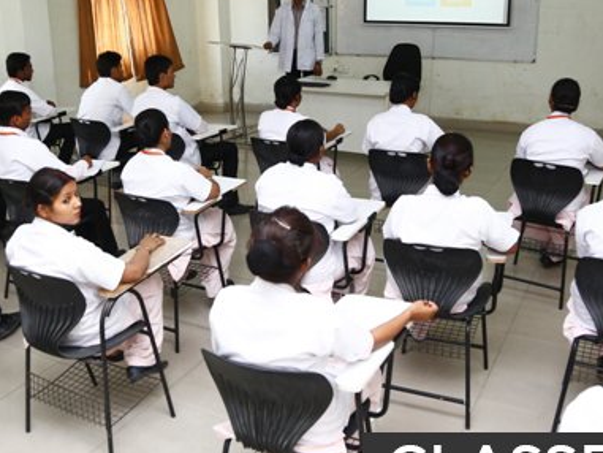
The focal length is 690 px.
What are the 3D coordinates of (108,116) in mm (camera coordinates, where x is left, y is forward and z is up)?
(1610, 5647, 917)

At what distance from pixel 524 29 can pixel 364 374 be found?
6.61 meters

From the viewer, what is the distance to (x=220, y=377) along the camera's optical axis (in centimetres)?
205

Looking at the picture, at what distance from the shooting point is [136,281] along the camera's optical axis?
9.11ft

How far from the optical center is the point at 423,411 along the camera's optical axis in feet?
10.3

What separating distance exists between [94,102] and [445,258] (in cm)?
375

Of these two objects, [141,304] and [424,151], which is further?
[424,151]

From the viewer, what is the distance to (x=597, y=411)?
1651 mm

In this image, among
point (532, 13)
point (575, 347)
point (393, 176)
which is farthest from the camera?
point (532, 13)

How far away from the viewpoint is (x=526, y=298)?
4202mm

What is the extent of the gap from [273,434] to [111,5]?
6.94 metres

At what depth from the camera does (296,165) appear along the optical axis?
350 centimetres

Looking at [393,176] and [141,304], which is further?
[393,176]

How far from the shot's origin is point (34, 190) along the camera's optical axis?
267 centimetres

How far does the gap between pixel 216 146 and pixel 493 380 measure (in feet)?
10.6

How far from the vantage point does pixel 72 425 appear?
3.09 m

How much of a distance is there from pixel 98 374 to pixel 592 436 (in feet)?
8.23

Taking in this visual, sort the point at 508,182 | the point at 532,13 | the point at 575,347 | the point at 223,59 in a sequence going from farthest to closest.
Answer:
the point at 223,59 > the point at 532,13 > the point at 508,182 > the point at 575,347

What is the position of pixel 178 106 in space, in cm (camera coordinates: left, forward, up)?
(94, 517, 91)

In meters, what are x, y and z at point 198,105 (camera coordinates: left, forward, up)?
(1.48, 9.76, 1.74)

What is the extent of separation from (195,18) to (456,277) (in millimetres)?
7504

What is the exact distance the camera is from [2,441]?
2.99 m

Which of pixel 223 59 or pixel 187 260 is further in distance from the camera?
pixel 223 59
